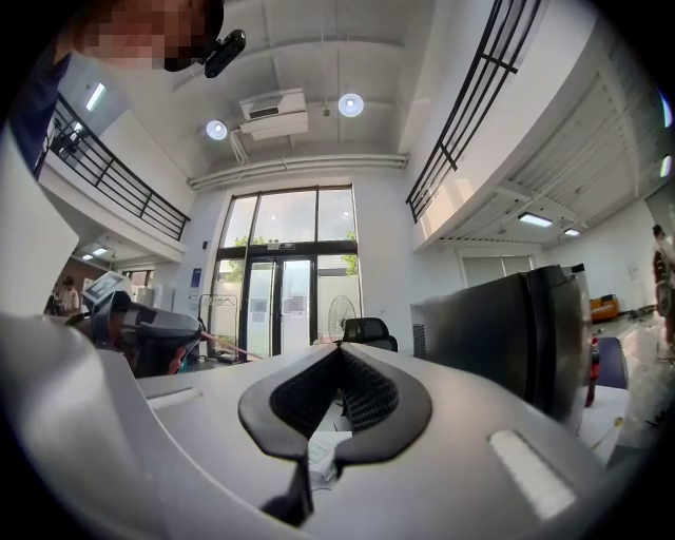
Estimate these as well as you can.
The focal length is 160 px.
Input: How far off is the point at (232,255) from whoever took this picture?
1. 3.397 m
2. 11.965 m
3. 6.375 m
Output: 1
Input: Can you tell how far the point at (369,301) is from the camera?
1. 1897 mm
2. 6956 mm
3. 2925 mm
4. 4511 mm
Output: 3
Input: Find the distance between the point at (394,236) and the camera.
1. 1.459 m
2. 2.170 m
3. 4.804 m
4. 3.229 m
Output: 4
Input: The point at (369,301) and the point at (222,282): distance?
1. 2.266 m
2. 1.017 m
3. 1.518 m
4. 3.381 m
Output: 4
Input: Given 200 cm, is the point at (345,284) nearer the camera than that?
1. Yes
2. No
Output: 2
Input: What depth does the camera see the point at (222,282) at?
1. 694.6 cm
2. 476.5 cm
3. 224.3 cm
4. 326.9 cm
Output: 4
